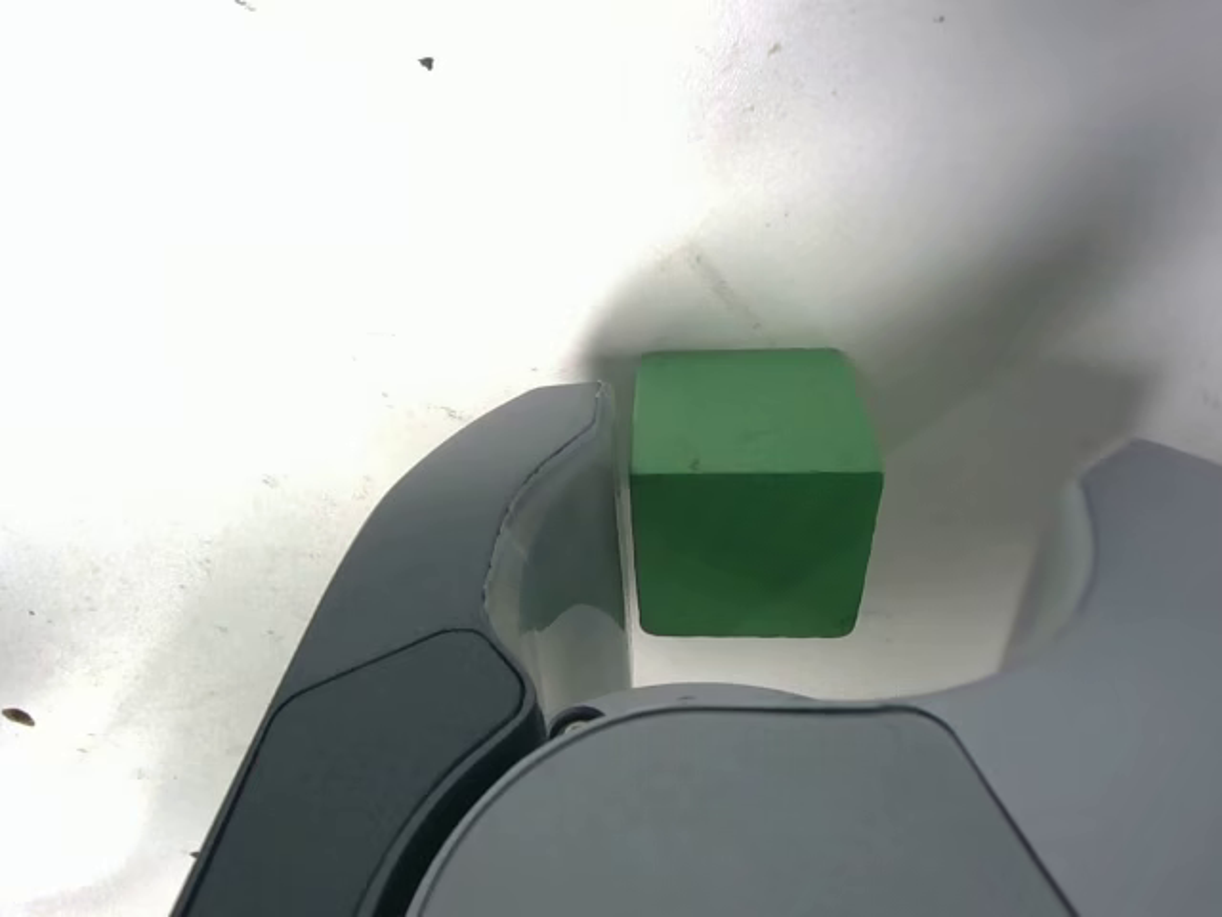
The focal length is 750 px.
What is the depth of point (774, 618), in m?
0.123
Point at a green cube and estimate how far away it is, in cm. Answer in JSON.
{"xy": [757, 467], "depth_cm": 11.2}
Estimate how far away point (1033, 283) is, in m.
0.137
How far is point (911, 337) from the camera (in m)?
0.145
